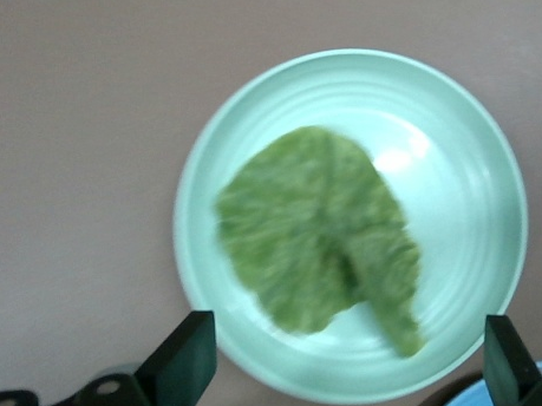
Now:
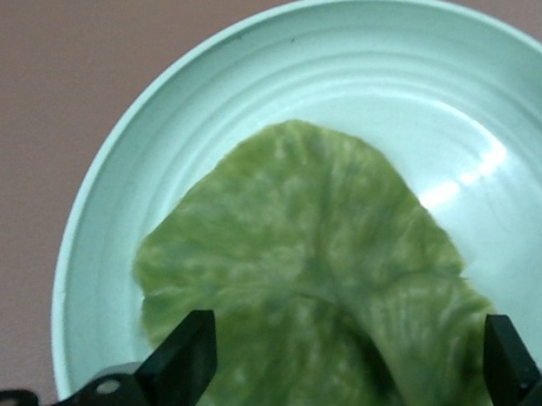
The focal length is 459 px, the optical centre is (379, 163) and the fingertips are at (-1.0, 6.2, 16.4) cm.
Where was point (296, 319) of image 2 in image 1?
[307, 242]
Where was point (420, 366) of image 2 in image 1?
[376, 275]
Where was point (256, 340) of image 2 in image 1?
[284, 251]
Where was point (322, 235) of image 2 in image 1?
[326, 196]
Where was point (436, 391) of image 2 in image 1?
[383, 290]
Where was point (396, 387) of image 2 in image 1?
[360, 285]
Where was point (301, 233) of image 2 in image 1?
[314, 193]
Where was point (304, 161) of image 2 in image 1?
[318, 151]
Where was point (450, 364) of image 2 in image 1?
[392, 276]
